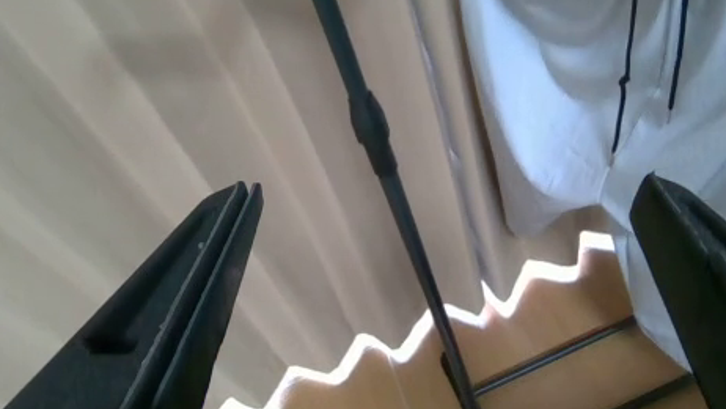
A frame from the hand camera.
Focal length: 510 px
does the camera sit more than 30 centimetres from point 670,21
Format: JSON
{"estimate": true}

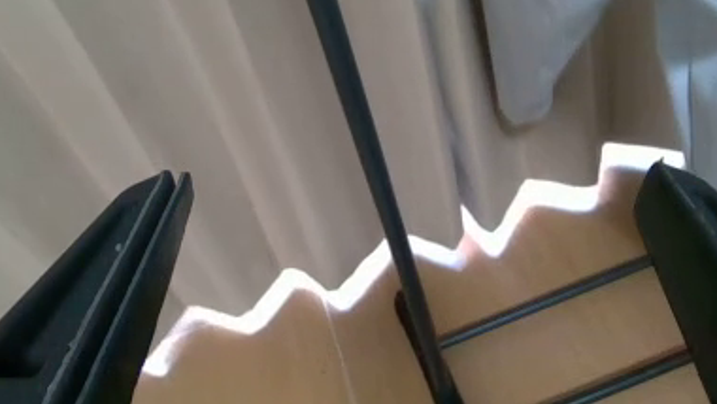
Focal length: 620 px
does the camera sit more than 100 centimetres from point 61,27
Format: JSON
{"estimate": false}

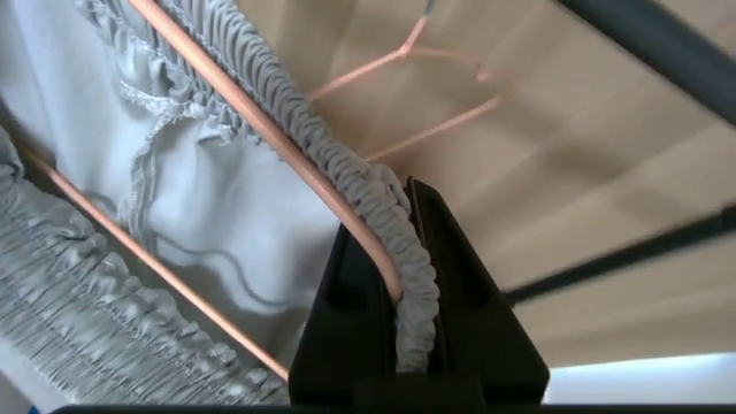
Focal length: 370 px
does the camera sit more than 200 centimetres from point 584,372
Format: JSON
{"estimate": false}

